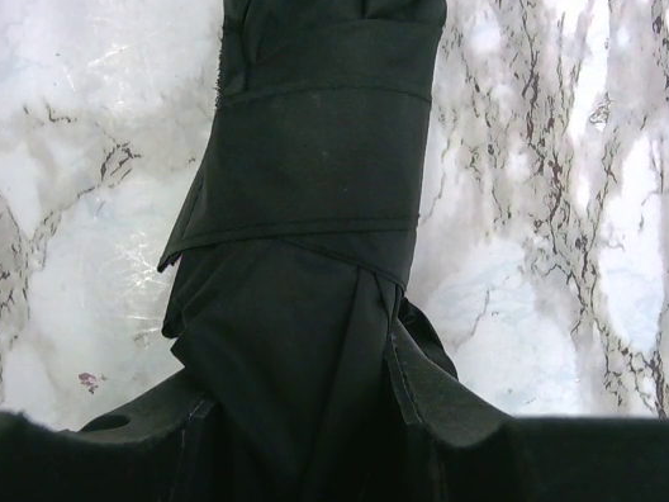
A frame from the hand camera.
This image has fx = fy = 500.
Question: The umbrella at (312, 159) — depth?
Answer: approx. 97 mm

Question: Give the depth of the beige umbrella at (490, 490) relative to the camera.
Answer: not visible

